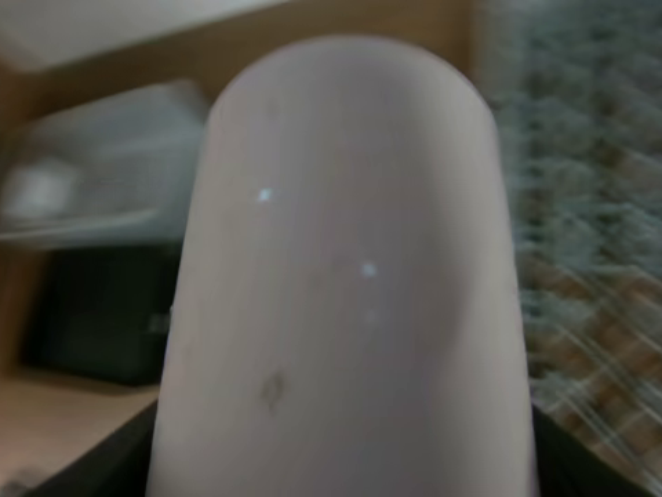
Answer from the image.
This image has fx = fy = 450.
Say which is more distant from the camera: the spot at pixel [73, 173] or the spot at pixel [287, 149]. spot at pixel [73, 173]
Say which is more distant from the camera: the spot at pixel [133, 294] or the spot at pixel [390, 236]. spot at pixel [133, 294]
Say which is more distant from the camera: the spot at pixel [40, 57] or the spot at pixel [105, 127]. spot at pixel [40, 57]
